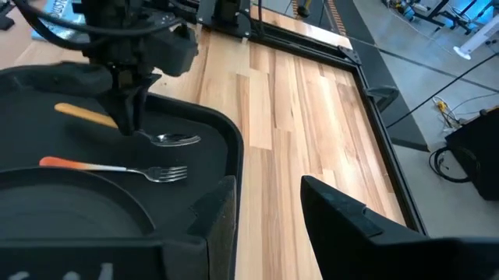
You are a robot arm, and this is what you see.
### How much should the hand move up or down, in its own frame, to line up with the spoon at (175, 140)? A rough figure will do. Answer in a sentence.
The TCP, moving up or down in the gripper's own frame to center on the spoon at (175, 140), needs to go 8 centimeters down.

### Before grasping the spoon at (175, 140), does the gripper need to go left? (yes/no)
yes

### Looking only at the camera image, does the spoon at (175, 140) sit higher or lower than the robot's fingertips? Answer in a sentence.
In the camera image, the spoon at (175, 140) appears higher than the robot's fingertips.

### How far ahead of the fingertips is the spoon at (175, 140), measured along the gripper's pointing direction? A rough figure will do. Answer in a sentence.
In the pointing direction, the distance still to close between the jaws and the spoon at (175, 140) is 27 centimeters.

